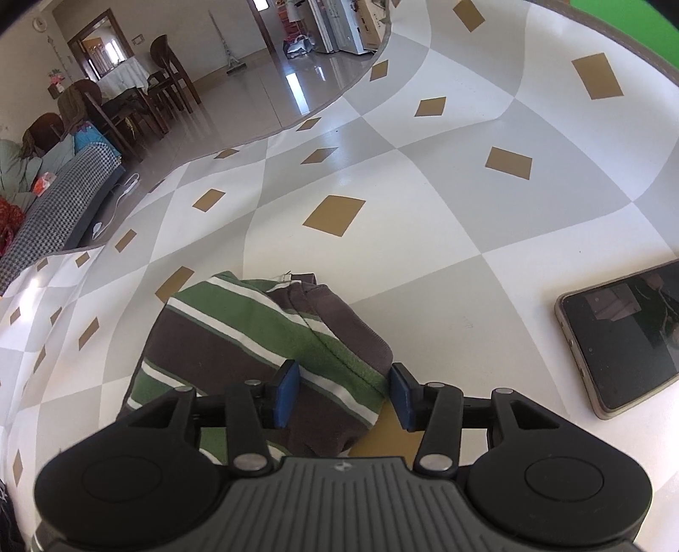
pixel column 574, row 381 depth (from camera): 13.1 cm
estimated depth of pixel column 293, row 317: 14.5 cm
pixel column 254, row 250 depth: 27.0 cm
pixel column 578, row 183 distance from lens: 21.2 cm
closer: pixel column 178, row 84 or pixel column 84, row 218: Pixel column 84, row 218
